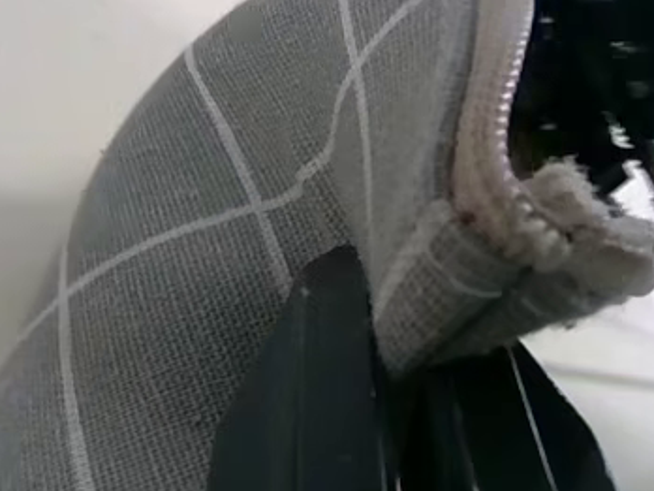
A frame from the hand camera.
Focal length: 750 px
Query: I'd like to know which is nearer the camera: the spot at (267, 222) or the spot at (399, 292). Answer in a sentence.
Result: It looks like the spot at (399, 292) is nearer.
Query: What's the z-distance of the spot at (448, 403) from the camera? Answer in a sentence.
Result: It's 6.4 cm away.
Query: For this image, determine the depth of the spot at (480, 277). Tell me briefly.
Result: 6.1 cm.
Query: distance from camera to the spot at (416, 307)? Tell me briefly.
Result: Estimated at 6.4 cm.
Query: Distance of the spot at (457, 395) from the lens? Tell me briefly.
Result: Around 6.5 cm.
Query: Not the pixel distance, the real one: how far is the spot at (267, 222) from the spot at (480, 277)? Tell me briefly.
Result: Roughly 5.2 cm in a straight line.
